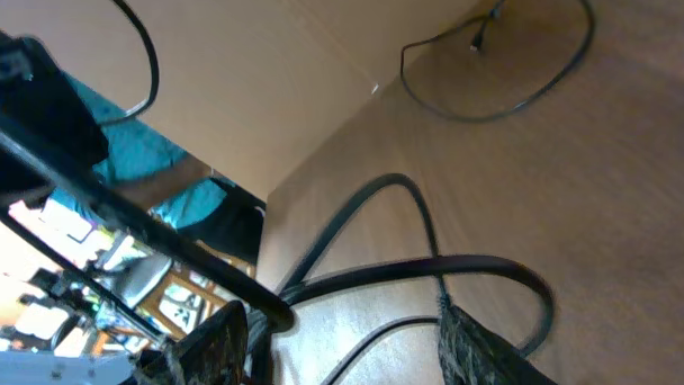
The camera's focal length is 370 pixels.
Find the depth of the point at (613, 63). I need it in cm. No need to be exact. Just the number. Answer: 39
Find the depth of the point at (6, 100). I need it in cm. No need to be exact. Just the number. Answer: 18
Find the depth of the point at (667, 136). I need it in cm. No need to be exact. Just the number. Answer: 31
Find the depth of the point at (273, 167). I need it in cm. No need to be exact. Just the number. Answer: 89
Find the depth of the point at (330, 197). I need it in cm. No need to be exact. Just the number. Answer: 68
